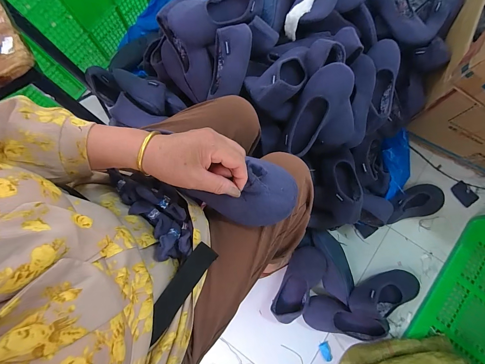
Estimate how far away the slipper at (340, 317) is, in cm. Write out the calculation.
Edges: (306, 306), (386, 335)
Real size across the view ≈ 25.5 cm
Size in pixels = √((386 - 306)² + (335 - 306)²) = 85 px
Focal length ≈ 250 px
Distance from the camera = focal length · real size / size in pixels = 250 · 25.5 / 85 = 75.0 cm
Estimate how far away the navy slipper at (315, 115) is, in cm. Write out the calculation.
Edges: (340, 62), (300, 157)
Real size across the view ≈ 24.3 cm
Size in pixels = √((340 - 300)² + (157 - 62)²) = 103 px
Distance from the camera = focal length · real size / size in pixels = 250 · 24.3 / 103 = 59.0 cm
